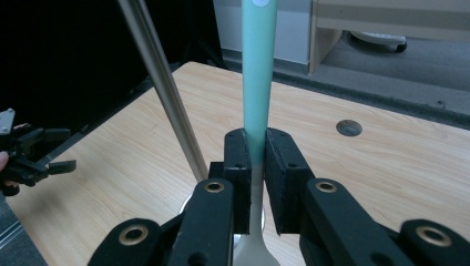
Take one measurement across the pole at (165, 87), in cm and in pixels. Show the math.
Real size ≈ 1.7 cm
Edge pixels: (156, 91), (175, 84)
Size in pixels = √((175 − 156)² + (91 − 84)²) = 20 px
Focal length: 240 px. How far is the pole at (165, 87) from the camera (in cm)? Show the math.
Depth = focal length × real size ÷ size in pixels = 240 × 1.7 ÷ 20 = 20.4 cm
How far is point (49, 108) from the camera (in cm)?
134.9
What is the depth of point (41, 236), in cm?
42.8
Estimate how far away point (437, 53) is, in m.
1.582
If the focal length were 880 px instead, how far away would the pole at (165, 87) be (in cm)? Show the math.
Depth = focal length × real size ÷ size in pixels = 880 × 1.7 ÷ 20 = 74.8 cm
